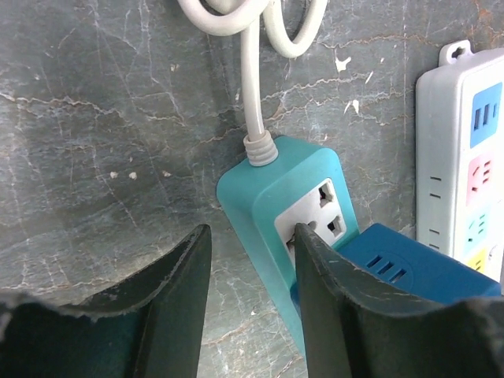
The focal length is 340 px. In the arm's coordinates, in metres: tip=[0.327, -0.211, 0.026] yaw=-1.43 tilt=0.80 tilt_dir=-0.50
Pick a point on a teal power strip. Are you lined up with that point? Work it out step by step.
Teal power strip: at (258, 190)
Where the gripper would land if it went straight down: (251, 232)
Error right in the picture ≈ -0.004 m
Error up in the picture ≈ 0.022 m
Picture right, in the arm's axes = (cos(yaw), sin(yaw)) = (cos(-1.43), sin(-1.43)) = (0.140, -0.990)
Picture up, in the arm's axes = (-sin(yaw), cos(yaw)) = (0.990, 0.140)
Move = error right · picture right + error up · picture up = -0.004 · (0.140, -0.990) + 0.022 · (0.990, 0.140) = (0.021, 0.007) m
New position = tip + move = (0.327, -0.211) + (0.021, 0.007) = (0.348, -0.204) m
Length of the move = √(0.021² + 0.007²) = 0.022 m
Lined up (within 0.02 m)? 0.022 ≥ 0.02, so no
